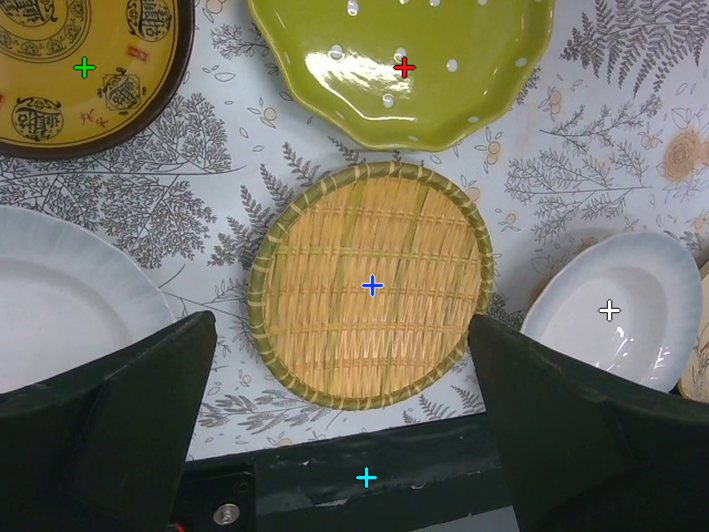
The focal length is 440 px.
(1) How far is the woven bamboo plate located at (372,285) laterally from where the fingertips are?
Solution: 0.020 m to the right.
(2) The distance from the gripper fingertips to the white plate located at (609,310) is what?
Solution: 0.343 m.
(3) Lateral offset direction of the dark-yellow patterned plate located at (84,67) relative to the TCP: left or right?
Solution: Left.
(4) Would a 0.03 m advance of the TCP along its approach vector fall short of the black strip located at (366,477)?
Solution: No.
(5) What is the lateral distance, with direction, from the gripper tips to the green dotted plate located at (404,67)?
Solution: 0.037 m to the right.
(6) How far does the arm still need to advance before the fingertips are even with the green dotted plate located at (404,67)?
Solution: 0.186 m.
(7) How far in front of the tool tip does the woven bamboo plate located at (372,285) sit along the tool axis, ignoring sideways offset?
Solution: 0.107 m.
